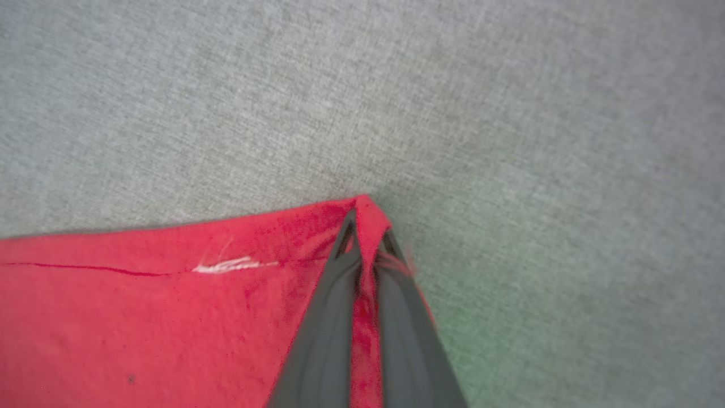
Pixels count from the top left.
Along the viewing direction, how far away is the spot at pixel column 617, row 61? 87 mm
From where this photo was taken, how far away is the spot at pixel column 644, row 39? 86 mm
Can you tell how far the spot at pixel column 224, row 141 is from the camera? 94 mm
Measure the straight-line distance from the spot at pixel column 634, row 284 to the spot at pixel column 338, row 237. 105 mm
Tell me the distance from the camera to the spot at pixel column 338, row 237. 85 mm
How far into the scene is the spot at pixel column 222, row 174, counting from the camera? 95 mm
